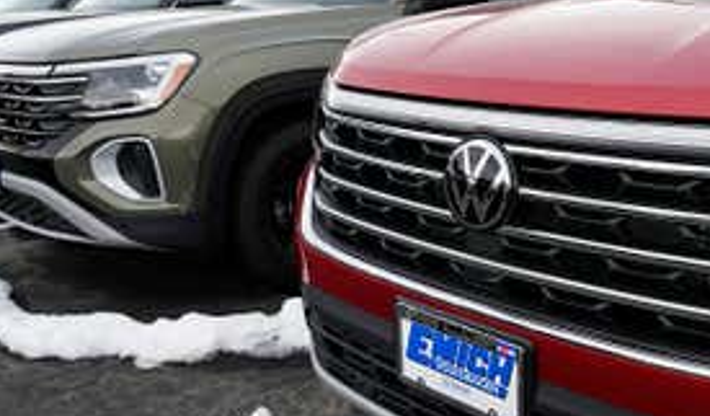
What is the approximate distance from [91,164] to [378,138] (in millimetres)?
1901

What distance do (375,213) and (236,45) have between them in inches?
71.5

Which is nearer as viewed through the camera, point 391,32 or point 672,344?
point 672,344

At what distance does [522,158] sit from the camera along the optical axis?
1439 millimetres

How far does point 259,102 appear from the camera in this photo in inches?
136

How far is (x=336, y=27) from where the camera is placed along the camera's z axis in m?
3.65

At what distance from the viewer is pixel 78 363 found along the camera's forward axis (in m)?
3.28

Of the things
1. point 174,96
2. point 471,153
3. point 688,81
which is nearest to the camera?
point 688,81

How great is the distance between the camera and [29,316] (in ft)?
12.1

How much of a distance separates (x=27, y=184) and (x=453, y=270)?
98.8 inches

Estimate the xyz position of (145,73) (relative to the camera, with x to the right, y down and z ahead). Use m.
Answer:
(-0.78, -0.53, 3.43)

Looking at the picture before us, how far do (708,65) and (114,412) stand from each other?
2259mm

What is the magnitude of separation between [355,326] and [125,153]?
1.80m

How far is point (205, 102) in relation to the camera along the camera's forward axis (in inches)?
133

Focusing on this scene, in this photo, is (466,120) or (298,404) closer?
(466,120)

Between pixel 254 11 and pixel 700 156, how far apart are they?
291 cm

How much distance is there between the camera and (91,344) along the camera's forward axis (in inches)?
132

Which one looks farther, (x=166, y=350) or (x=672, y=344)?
(x=166, y=350)

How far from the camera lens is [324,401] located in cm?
275

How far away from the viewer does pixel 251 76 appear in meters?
3.45

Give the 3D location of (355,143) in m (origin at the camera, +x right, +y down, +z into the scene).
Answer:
(0.01, -0.15, 1.94)

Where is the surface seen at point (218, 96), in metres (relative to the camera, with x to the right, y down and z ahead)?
(-0.51, -0.44, 3.39)

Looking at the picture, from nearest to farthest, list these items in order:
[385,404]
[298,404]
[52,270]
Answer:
[385,404]
[298,404]
[52,270]
